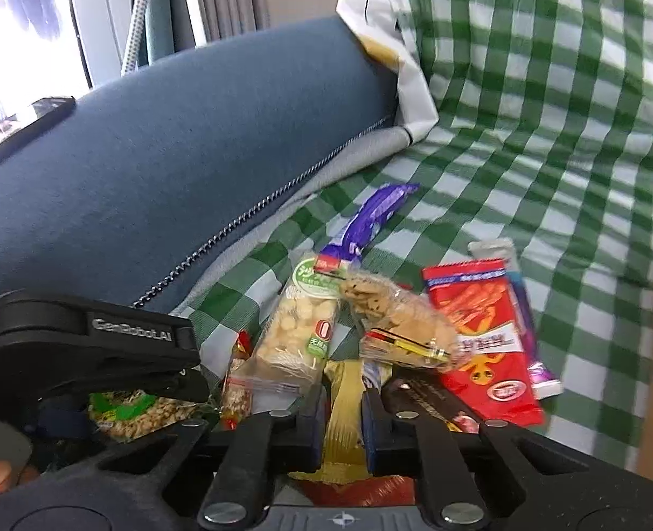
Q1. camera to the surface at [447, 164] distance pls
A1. roughly 43.8cm

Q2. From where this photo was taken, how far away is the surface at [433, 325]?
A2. roughly 21.9cm

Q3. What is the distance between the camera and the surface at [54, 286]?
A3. roughly 21.2cm

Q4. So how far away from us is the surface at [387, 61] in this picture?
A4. roughly 42.6cm

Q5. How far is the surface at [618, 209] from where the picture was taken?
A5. roughly 37.1cm

